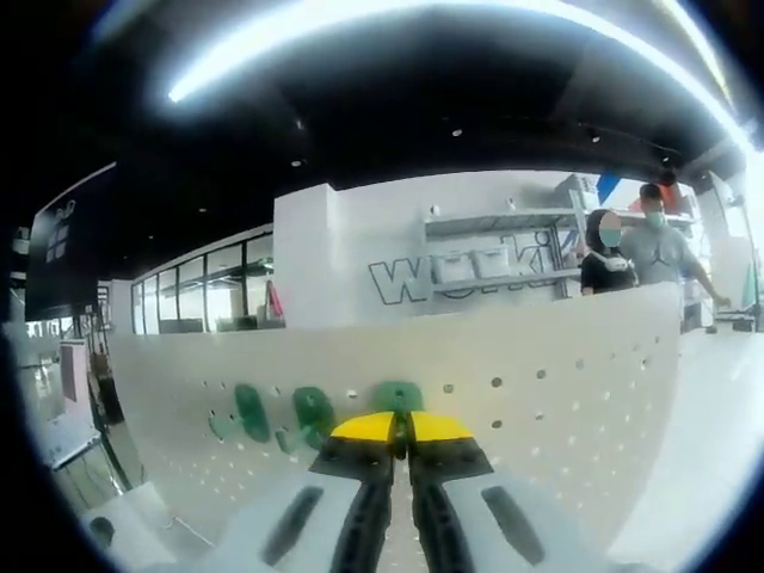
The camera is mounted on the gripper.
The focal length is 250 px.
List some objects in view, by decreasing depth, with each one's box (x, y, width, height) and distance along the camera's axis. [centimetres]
- metal wall shelf: [425, 208, 152, 31]; 210.7 cm
- metal wall shelf: [433, 269, 147, 23]; 205.3 cm
- white storage bin: [431, 252, 44, 32]; 198.5 cm
- white storage bin: [581, 192, 19, 19]; 192.6 cm
- white storage bin: [472, 246, 43, 32]; 190.4 cm
- green plastic hook: [209, 384, 62, 59]; 13.5 cm
- green plastic hook: [276, 387, 61, 68]; 12.9 cm
- green plastic hook: [371, 381, 54, 34]; 12.2 cm

